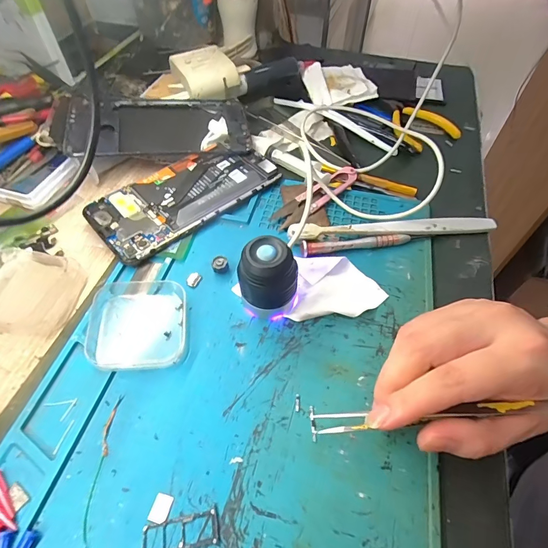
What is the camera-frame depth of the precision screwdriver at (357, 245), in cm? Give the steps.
Opposite edges: (302, 249), (410, 236)
Real size across the line of sight: about 9.1 cm
Apparent size = sqrt((410 - 302)^2 + (249 - 236)^2) = 109 px
Focal length: about 360 px
Distance from the camera = focal length * real size / apparent size = 360 * 9.1 / 109 = 30.1 cm
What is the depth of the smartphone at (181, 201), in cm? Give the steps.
Opposite edges: (103, 241), (258, 154)
Real size across the line of sight: about 16.4 cm
Apparent size = sqrt((258 - 103)^2 + (241 - 154)^2) = 178 px
Distance from the camera = focal length * real size / apparent size = 360 * 16.4 / 178 = 33.2 cm
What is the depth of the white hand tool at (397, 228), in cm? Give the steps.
Opposite edges: (302, 232), (496, 224)
Real size across the line of sight: about 16.8 cm
Apparent size = sqrt((496 - 302)^2 + (232 - 224)^2) = 194 px
Distance from the camera = focal length * real size / apparent size = 360 * 16.8 / 194 = 31.2 cm
